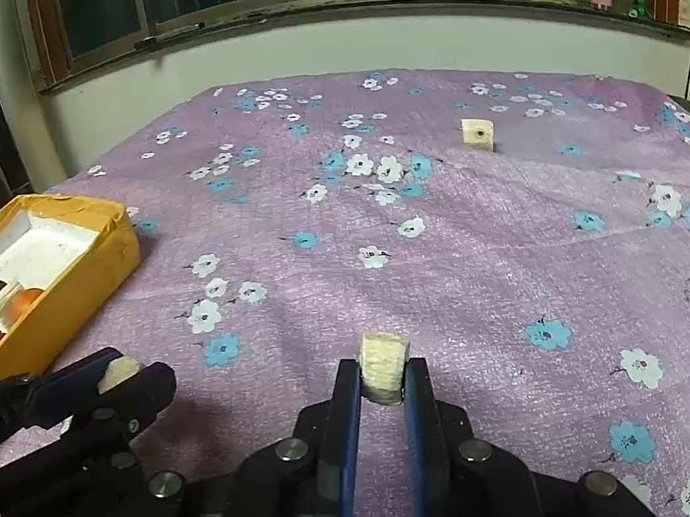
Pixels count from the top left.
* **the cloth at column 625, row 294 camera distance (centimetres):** 19.5
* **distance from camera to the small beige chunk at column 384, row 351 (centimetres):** 11.5
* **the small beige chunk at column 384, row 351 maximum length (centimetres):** 2.1
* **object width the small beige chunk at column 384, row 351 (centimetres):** 1.2
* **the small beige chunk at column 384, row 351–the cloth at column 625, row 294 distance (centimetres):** 15.6
